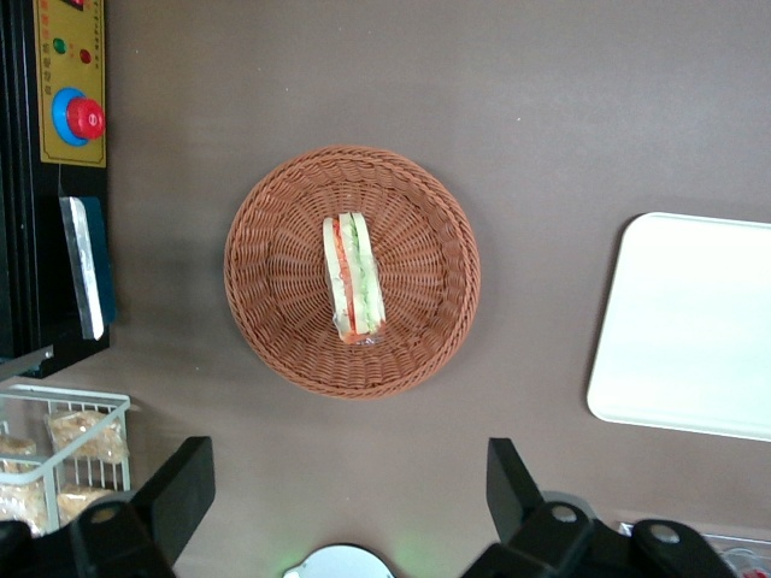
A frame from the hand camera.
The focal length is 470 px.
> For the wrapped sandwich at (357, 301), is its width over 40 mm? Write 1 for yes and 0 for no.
1
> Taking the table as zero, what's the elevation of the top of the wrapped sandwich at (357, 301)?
approximately 119 mm
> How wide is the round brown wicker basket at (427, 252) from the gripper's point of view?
approximately 288 mm
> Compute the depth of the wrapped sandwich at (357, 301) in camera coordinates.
approximately 482 mm
